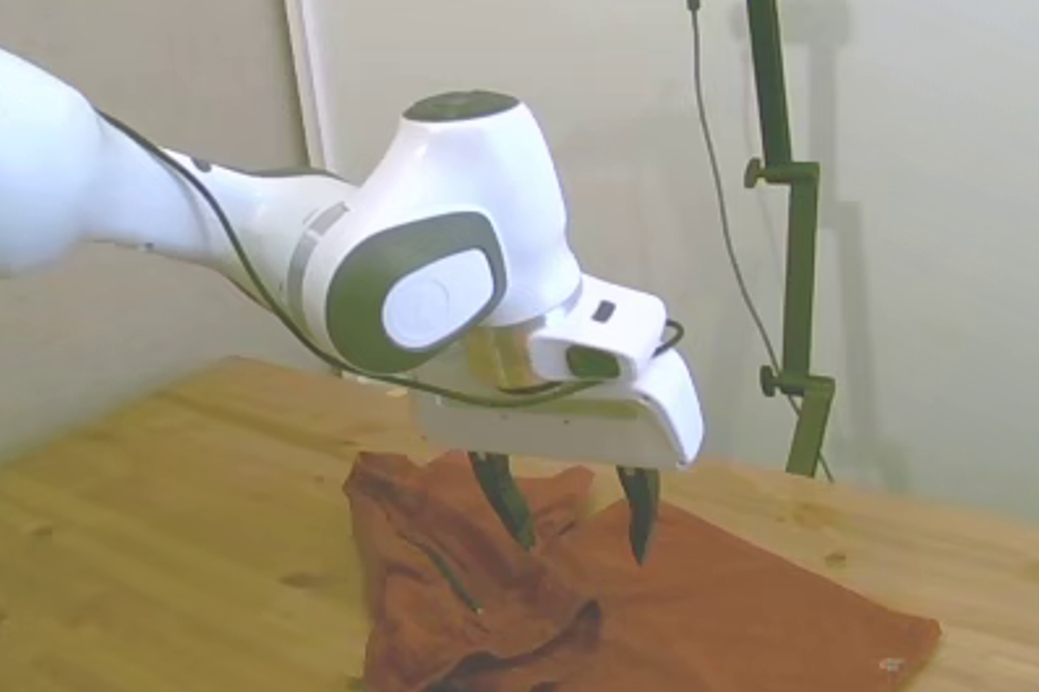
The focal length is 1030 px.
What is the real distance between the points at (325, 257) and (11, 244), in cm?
17.4
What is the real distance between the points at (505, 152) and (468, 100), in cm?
4.1
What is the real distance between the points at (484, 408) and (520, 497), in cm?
9.0
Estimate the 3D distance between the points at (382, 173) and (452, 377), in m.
0.178
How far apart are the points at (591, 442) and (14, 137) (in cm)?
40.9
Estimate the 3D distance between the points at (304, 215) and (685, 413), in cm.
25.8
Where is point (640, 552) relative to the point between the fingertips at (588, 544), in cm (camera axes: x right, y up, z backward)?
2.8, 0.6, 3.8
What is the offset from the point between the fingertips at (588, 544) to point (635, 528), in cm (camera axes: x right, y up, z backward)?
2.2, 2.4, 4.7
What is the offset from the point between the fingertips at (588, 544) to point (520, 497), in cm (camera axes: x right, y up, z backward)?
-4.9, 3.4, -0.1
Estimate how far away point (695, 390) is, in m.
0.638
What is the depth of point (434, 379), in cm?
70.4
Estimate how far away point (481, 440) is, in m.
0.711
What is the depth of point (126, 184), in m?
0.564
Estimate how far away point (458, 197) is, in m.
0.569
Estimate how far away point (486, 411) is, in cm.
69.5
